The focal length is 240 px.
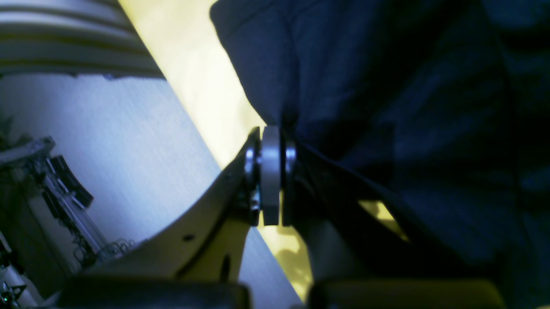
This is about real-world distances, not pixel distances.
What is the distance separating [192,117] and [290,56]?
0.381ft

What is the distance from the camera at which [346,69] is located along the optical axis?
135 millimetres

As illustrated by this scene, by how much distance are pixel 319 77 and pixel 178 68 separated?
13.1 centimetres

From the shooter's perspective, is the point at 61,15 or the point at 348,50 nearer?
the point at 348,50

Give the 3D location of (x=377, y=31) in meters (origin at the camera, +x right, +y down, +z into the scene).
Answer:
(0.056, -0.068, 0.129)

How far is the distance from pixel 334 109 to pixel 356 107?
14 millimetres

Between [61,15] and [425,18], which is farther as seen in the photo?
[61,15]

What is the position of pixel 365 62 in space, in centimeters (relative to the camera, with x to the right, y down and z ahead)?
(5.1, -5.3, 13.3)

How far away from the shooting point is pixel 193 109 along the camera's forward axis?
0.212 metres

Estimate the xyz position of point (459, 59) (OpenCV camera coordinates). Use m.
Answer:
(0.102, -0.053, 0.129)

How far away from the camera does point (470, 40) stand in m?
0.126

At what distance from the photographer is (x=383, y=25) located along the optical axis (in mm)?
128

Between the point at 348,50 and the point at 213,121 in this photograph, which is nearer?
the point at 348,50

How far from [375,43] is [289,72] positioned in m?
0.050

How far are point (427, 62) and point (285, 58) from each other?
8.1cm

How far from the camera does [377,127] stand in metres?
0.144

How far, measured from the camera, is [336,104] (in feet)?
0.454

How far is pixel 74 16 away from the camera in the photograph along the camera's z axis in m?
0.200

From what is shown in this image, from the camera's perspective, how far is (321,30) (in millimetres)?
137

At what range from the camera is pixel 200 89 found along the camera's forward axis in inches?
8.05

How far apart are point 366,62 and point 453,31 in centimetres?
4.8
